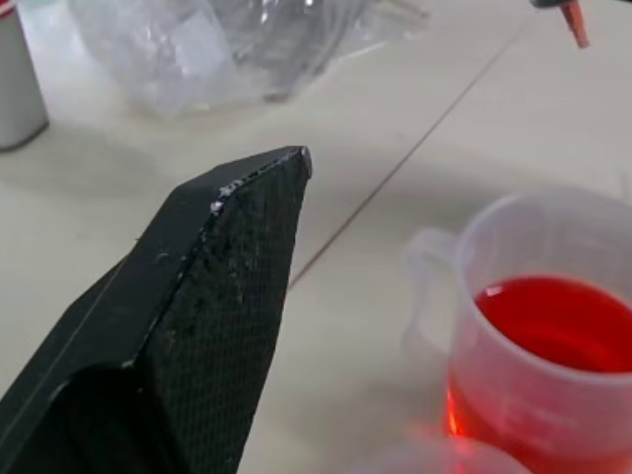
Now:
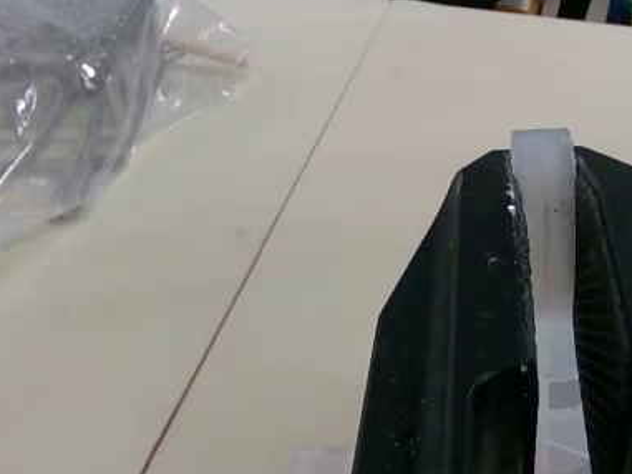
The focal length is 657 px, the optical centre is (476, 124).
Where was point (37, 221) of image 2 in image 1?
[256, 95]
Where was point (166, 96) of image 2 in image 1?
[362, 28]
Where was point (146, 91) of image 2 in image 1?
[348, 21]
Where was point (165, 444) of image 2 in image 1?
[322, 256]
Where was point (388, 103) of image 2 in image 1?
[538, 65]
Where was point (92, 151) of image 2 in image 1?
[300, 58]
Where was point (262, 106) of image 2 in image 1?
[434, 50]
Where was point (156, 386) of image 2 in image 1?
[322, 220]
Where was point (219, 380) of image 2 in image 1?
[367, 227]
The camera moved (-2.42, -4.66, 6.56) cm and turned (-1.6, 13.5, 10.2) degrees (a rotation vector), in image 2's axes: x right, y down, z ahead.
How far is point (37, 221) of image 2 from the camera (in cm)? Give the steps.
Match in image 1: (256, 95)
Lens distortion: too large to triangulate
Estimated depth ≈ 32.6 cm
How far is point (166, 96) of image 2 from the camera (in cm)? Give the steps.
Match in image 1: (362, 28)
Lens distortion: small
Without the rotation = (362, 28) rotated by (1.6, -13.5, -10.2) degrees = (174, 39)
Shift in y = 39 - 96 = -57 px
Pixels from centre = 39 - 124 = -85 px
Depth = (focal length × move down - pixels from centre × move ahead) / shift = (657 × (-4.66) - (-85) × 6.56) / (-57) = (-3061.62 - (-557.6)) / (-57) = -2504.02 / (-57) = 43.9 cm
